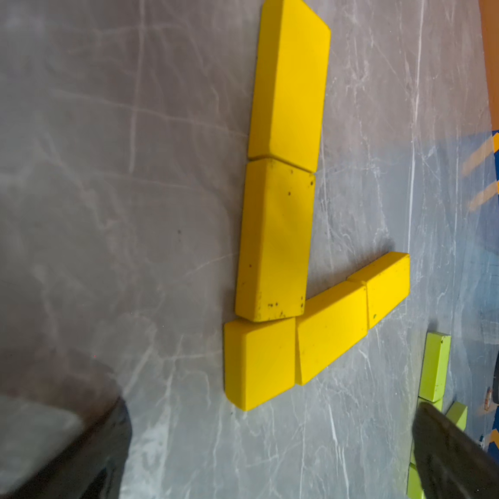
Operator: Estimate how much forward motion is left before the fingertips come level with the yellow corner block.
Robot: 24 mm.
Operator: Need the left-right offset of the yellow corner block wrt the fingertips.
Robot: Left 6 mm.
